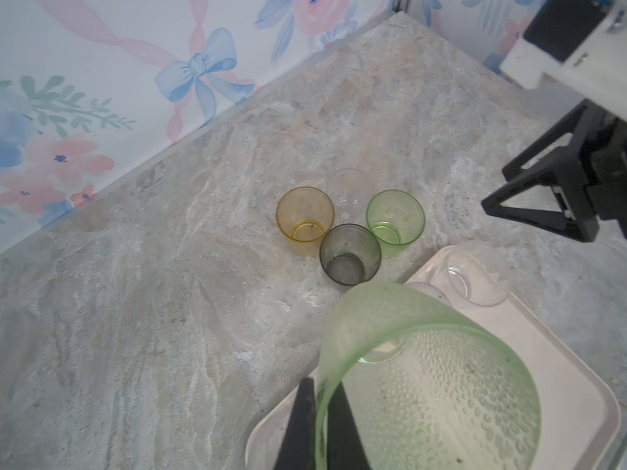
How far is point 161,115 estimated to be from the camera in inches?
18.25

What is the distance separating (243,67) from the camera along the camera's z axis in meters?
0.505

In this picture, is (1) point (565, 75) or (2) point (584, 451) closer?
(1) point (565, 75)

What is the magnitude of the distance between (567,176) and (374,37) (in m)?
0.555

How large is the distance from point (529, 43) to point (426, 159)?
0.963ft

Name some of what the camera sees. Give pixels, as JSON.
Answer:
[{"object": "pale green glass", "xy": [424, 366]}]

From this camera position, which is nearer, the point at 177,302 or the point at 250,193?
the point at 177,302

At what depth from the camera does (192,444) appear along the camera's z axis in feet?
1.026

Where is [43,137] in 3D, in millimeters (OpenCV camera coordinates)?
(-365, -124, 379)

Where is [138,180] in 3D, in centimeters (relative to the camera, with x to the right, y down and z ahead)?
(-29.2, -8.4, 45.8)

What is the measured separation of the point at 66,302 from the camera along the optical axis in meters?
0.385

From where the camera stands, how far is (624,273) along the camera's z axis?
364mm

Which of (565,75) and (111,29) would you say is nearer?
(565,75)

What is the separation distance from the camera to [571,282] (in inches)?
14.26

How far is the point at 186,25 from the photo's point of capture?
0.405 m

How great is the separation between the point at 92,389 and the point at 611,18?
0.569 meters

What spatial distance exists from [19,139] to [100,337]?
0.862ft

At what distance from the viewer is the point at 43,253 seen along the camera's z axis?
0.415 meters
